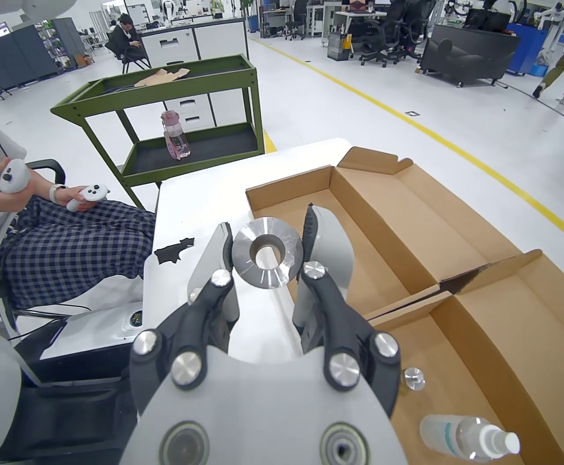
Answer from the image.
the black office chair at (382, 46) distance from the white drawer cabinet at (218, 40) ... 284.1 centimeters
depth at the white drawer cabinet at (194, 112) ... 177.5 centimeters
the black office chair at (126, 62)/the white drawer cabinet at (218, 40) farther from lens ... the black office chair
